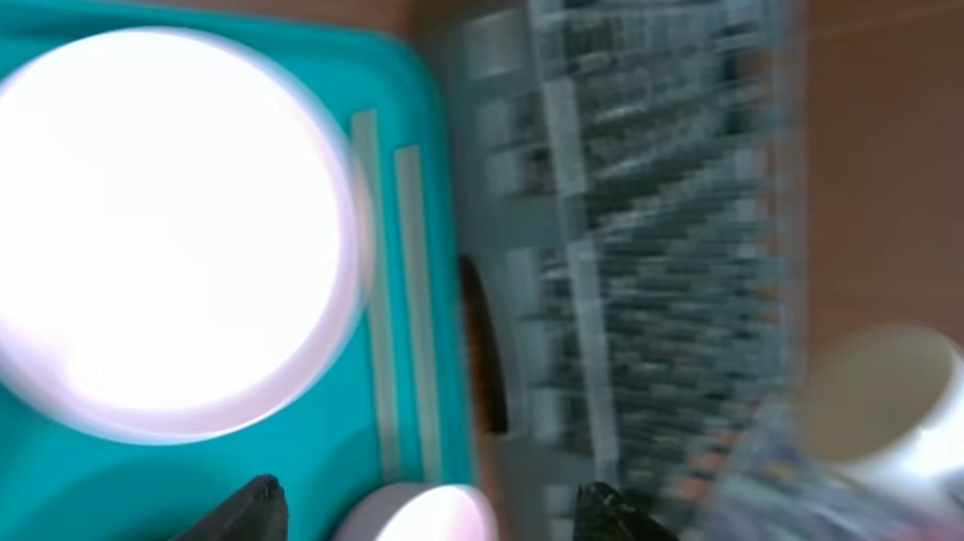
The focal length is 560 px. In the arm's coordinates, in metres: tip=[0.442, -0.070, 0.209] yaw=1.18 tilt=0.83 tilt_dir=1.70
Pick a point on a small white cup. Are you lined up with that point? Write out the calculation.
Small white cup: pixel (898, 444)
Spot straight below the gripper: (105, 353)
Gap right in the image ≈ 0.355 m
Gap up in the image ≈ -0.061 m
Image right, in the arm's axes = (cos(yaw), sin(yaw)) = (cos(1.18), sin(1.18)) = (0.381, 0.925)
Image up, in the arm's axes = (-sin(yaw), cos(yaw)) = (-0.925, 0.381)
Move = gap right × image right + gap up × image up = 0.355 × (0.381, 0.925) + (-0.061) × (-0.925, 0.381) = (0.192, 0.305) m
New position = tip + move = (0.442, -0.070) + (0.192, 0.305) = (0.634, 0.235) m
Length of the move = √(0.192² + 0.305²) = 0.360 m
Lined up (within 0.02 m)? 0.360 ≥ 0.02, so no
